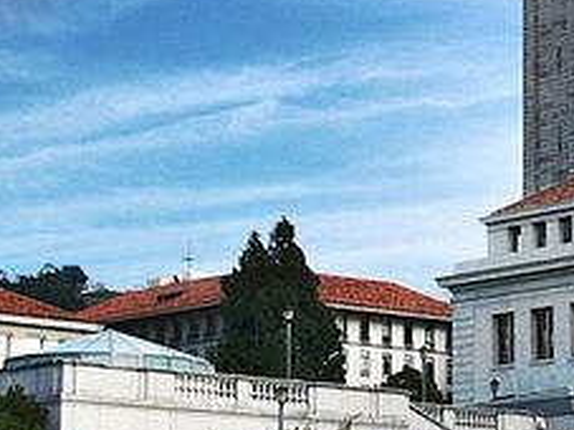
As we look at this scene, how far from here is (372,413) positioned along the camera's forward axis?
7220 centimetres

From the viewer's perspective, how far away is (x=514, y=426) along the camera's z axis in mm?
77772

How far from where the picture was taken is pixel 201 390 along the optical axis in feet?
225

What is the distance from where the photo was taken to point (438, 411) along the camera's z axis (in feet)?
248

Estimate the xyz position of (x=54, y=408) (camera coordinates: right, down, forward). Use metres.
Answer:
(-6.78, 5.66, 65.24)

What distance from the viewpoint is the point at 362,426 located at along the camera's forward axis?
71.4 m

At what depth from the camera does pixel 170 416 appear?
67136 millimetres

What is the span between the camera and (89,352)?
72.5 meters

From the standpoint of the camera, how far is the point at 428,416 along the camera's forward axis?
74.4 metres

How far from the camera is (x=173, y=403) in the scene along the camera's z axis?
67.3 metres
